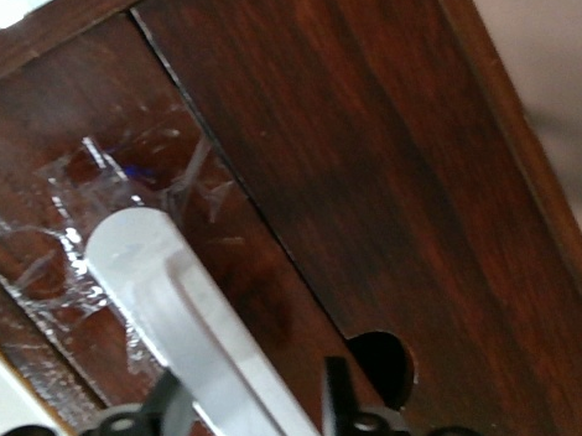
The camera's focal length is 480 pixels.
Question: Between the white handle seen at (197, 332) and the drawer seen at (297, 133), what's the distance?
Answer: Roughly 7.9 cm.

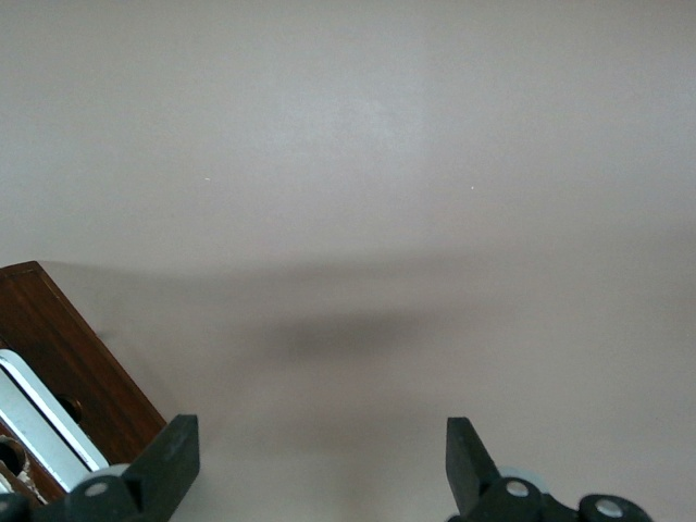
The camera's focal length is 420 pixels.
Question: Between the white handle seen at (38, 419) and pixel (90, 166), what's the distance?
Answer: Roughly 29.7 cm.

